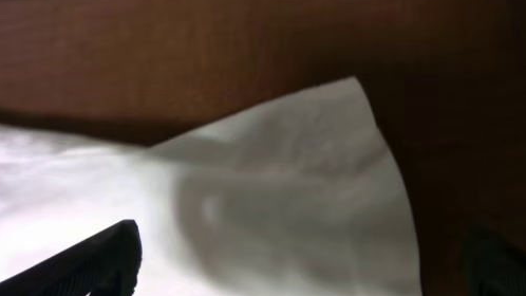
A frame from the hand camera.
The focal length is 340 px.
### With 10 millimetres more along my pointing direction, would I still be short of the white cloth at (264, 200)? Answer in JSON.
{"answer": true}

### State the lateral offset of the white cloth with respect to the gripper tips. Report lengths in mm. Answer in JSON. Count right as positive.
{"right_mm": -13}

